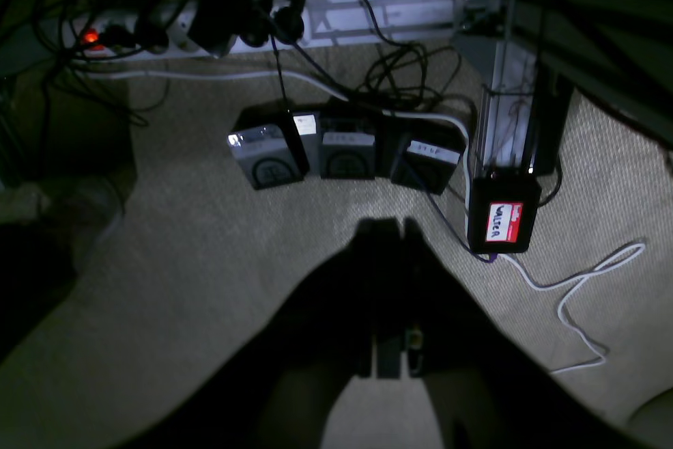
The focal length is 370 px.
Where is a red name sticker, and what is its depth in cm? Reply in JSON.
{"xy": [504, 212], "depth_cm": 56.5}
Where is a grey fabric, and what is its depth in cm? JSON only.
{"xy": [213, 249], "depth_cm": 72.4}
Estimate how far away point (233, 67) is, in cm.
51.2
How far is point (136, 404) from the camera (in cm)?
107.8
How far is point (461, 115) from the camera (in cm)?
55.7
